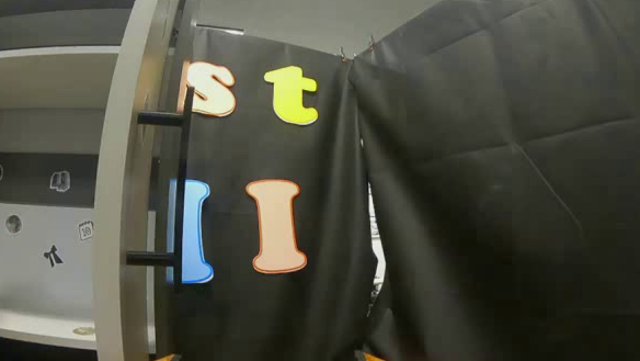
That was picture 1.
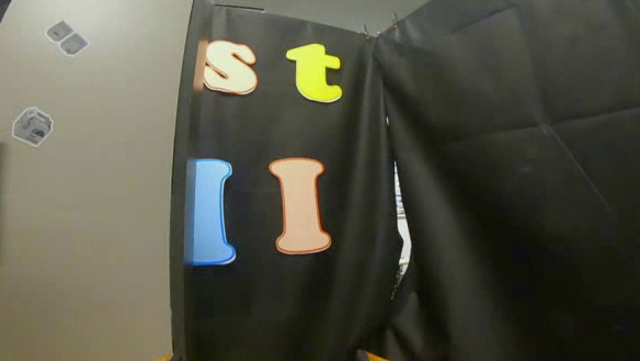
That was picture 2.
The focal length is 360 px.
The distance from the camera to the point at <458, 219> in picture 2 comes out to 86.8 cm.
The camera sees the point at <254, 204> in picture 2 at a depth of 93.5 cm.
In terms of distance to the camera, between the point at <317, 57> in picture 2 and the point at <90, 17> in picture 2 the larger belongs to the point at <317, 57> in picture 2.
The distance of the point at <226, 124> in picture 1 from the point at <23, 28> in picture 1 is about 65.7 cm.
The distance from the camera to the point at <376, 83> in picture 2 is 119.8 cm.
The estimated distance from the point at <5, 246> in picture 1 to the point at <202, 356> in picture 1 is 61.9 cm.
